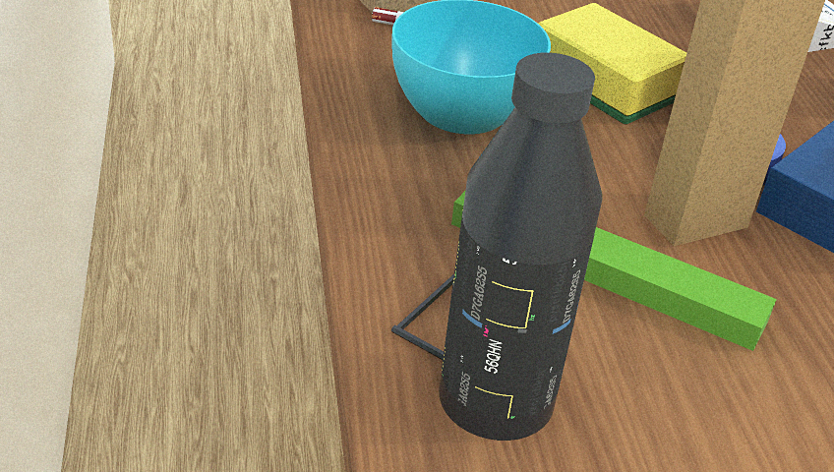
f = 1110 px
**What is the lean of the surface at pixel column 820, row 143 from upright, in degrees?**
90

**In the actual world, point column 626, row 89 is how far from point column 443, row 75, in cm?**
13.3

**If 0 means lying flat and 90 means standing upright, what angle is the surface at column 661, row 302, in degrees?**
90

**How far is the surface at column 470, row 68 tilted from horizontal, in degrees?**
55

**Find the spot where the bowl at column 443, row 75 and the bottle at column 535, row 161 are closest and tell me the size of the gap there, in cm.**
17.7

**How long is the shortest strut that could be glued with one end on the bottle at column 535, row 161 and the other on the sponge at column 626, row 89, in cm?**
24.0

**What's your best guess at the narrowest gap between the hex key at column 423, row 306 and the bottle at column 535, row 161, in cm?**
0.5

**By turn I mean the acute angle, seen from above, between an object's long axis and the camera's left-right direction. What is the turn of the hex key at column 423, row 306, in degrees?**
55

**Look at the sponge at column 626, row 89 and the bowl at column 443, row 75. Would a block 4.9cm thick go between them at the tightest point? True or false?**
false

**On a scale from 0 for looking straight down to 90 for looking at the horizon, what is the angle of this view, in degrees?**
51

